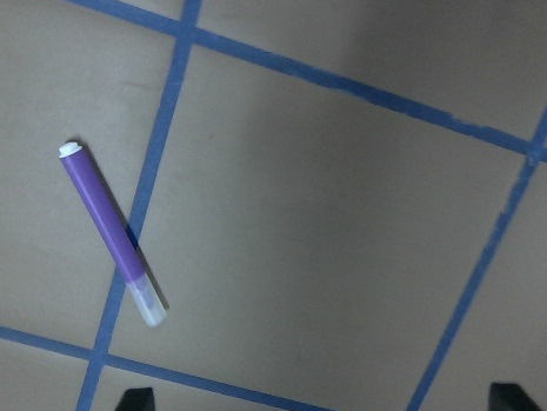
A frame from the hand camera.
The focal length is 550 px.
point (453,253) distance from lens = 0.39 metres
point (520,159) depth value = 0.37 metres
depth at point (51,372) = 0.40 metres
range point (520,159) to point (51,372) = 0.37 metres
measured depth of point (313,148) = 0.36 metres
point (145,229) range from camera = 0.37 metres
